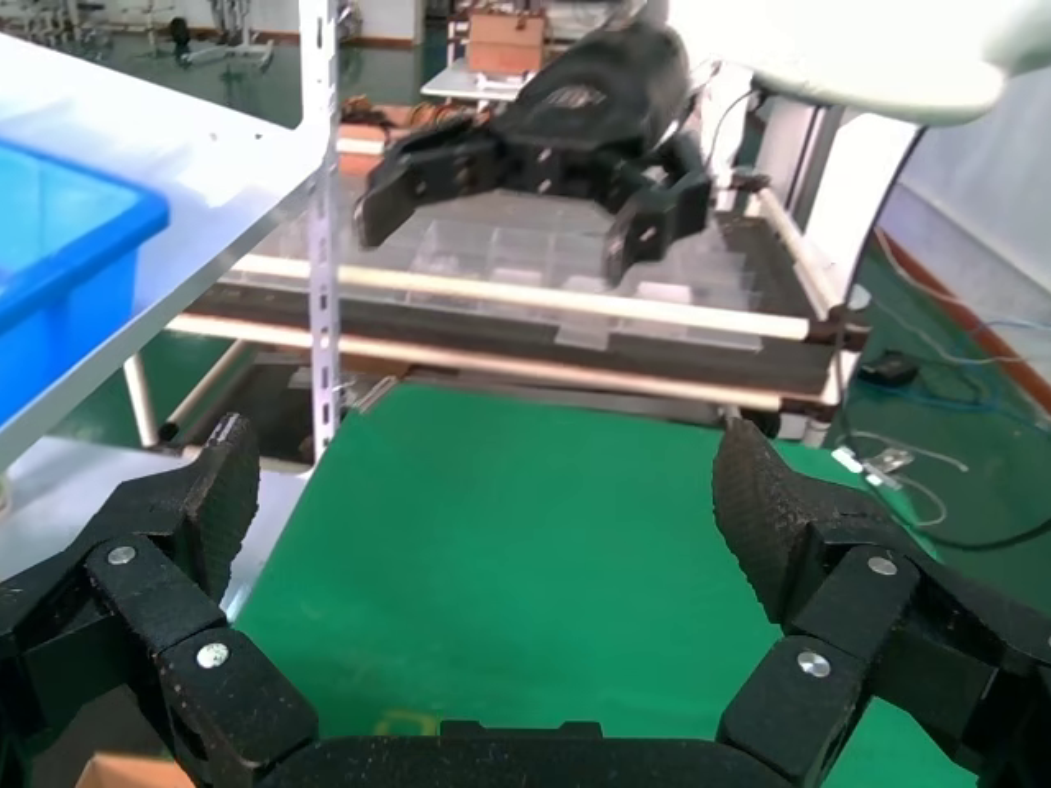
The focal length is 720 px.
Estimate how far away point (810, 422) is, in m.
0.951
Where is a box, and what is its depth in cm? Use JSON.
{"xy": [504, 33], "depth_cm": 267.0}
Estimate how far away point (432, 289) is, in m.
0.978
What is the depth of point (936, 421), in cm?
224.2
